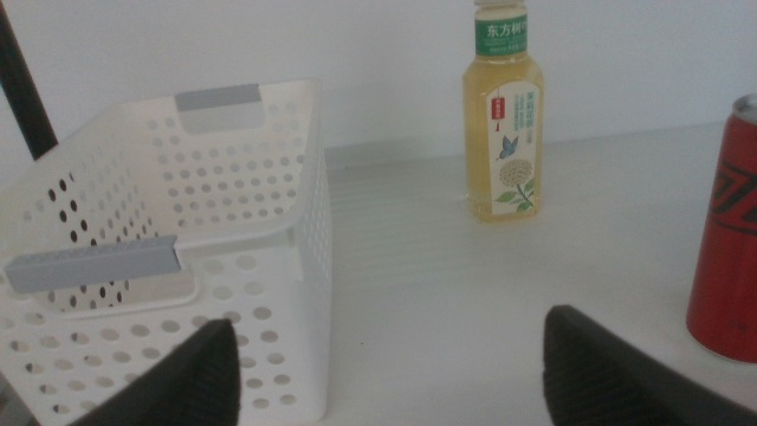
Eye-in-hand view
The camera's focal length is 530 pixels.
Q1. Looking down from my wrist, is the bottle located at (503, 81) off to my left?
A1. nope

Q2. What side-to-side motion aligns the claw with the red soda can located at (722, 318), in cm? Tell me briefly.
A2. About 19.7 centimetres to the right, I think.

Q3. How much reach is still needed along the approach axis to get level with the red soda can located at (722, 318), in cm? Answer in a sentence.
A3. I'd say 17.1 centimetres.

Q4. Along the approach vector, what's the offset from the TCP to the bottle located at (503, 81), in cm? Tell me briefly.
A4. Roughly 33.5 centimetres.

